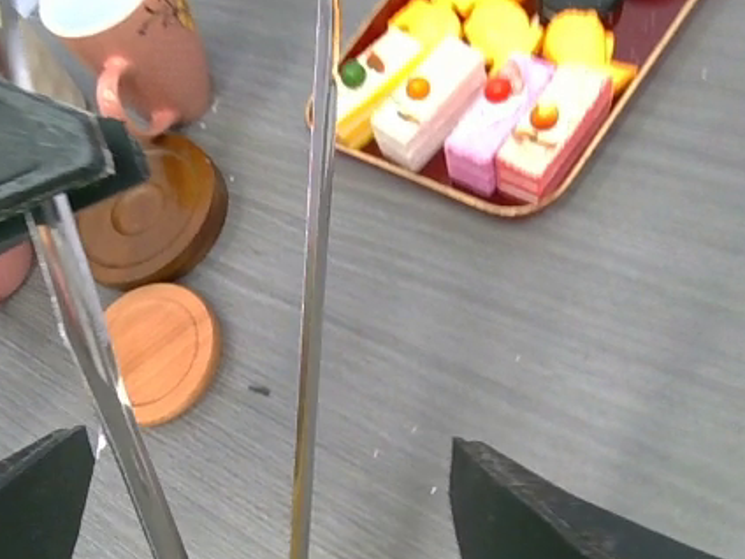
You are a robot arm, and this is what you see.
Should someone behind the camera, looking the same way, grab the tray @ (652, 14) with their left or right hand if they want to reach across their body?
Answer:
Left
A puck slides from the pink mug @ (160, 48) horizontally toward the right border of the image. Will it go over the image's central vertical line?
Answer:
Yes
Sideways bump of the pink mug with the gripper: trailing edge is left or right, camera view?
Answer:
Right
